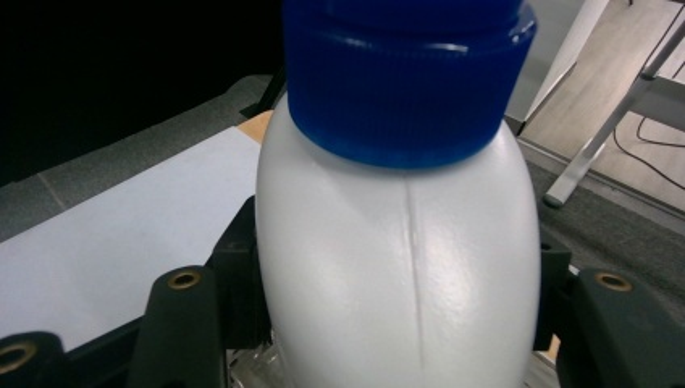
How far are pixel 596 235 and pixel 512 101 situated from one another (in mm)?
648

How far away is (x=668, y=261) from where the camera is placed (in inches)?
44.83

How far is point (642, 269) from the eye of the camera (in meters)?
1.114

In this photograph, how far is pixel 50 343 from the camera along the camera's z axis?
60 mm

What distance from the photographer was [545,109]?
66.92 inches

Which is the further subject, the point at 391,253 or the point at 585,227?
the point at 585,227

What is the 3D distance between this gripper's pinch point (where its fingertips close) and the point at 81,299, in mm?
334

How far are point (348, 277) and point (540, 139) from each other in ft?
5.671

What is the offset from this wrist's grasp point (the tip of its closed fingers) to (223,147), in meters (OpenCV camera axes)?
(-0.166, -0.067, 0.356)

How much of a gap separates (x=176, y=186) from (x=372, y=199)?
1.326ft

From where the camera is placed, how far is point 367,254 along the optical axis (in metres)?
0.063

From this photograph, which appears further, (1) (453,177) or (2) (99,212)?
(2) (99,212)

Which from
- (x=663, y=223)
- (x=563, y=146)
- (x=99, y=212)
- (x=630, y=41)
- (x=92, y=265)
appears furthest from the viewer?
(x=630, y=41)

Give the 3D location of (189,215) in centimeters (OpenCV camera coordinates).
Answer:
(-16.9, 2.5, 38.9)

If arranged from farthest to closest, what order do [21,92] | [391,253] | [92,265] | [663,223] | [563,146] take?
[563,146]
[663,223]
[21,92]
[92,265]
[391,253]

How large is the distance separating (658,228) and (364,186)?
1610 mm

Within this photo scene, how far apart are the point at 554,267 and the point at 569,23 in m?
1.590

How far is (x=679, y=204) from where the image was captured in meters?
1.307

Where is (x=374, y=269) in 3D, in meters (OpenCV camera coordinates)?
(0.006, 0.013, 0.062)

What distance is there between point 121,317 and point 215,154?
8.71 inches

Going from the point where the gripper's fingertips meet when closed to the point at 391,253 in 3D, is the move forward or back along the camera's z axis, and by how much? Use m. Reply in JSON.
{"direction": "back", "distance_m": 0.050}

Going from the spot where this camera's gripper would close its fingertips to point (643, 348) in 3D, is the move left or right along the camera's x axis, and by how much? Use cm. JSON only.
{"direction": "right", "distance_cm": 3.7}

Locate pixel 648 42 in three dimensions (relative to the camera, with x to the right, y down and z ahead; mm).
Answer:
(1984, -974, 2258)

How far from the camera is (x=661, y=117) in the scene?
4.047 feet

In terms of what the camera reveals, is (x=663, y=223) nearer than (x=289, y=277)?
No

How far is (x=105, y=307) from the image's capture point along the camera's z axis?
315 mm

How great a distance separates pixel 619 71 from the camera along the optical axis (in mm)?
1980
